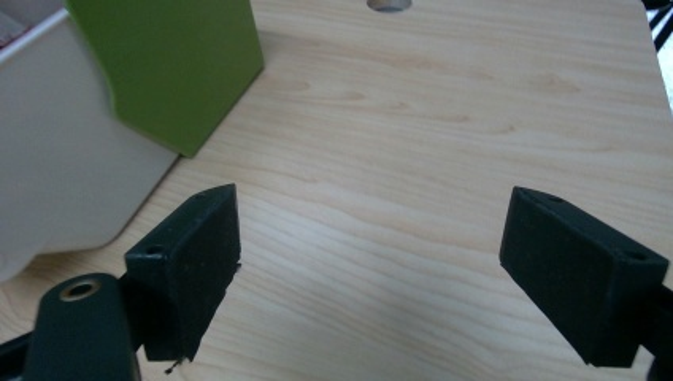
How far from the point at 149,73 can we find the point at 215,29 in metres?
0.065

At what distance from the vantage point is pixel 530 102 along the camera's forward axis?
27.1cm

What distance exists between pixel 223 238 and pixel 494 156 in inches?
8.33

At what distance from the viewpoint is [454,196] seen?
0.731 ft

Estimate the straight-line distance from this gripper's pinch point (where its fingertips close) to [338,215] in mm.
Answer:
106

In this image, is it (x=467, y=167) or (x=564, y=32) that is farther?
(x=564, y=32)

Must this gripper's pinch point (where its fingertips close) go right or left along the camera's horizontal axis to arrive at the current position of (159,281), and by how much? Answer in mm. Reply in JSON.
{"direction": "left", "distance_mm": 41}

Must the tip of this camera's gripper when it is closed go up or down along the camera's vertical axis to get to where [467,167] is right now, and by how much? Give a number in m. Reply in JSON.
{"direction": "up", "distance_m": 0.022}

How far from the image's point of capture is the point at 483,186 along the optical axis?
0.225 meters

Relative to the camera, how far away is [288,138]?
10.25 inches

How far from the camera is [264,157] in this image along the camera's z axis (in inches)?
9.83

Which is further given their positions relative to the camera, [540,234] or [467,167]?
[467,167]

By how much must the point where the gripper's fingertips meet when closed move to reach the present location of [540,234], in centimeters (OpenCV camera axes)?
(3.9, 0.4, -3.1)

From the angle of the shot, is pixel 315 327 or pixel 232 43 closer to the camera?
pixel 315 327

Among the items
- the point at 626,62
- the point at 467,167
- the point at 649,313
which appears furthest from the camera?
the point at 626,62

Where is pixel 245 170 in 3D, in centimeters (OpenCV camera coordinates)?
(-6.4, -1.4, 24.4)

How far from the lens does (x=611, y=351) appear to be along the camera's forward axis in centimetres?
6.6

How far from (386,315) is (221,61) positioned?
20.8cm

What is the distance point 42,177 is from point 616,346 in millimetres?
216

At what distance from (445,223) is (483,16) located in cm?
25.8

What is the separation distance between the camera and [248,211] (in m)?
0.222

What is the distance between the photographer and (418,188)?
22.7cm

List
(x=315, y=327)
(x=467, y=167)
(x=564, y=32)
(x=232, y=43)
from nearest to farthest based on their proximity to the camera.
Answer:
(x=315, y=327), (x=467, y=167), (x=232, y=43), (x=564, y=32)

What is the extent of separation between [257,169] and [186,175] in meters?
0.051

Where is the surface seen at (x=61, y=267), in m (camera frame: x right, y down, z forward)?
(-0.163, 0.046, 0.203)

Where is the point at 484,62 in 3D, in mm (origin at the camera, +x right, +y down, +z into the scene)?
(132, -113, 305)

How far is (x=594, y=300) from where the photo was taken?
0.066 m
